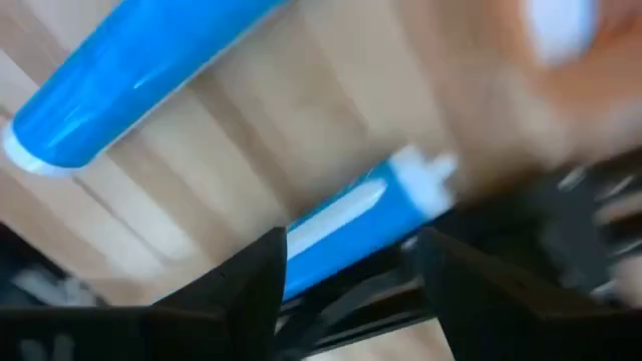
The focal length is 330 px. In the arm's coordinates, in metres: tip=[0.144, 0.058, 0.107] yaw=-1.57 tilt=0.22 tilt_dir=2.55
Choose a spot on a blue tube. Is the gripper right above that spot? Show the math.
Blue tube: pixel (158, 38)
Spot straight below the gripper: (362, 114)
Offset right in the image: about -0.103 m
Offset up in the image: about 0.050 m
Image right, in the arm's axes = (cos(yaw), sin(yaw)) = (cos(-1.57), sin(-1.57)) = (0.001, -1.000)
Image up, in the arm's axes = (-sin(yaw), cos(yaw)) = (1.000, 0.001)
Move = offset right * image right + offset up * image up = -0.103 * (0.001, -1.000) + 0.050 * (1.000, 0.001) = (0.050, 0.103) m
Goal = tip + move = (0.144, 0.058) + (0.050, 0.103) = (0.194, 0.161) m
Length of the move = sqrt(0.050^2 + 0.103^2) = 0.114 m
Lined up (within 0.02 m)? 0.114 >= 0.02, so no
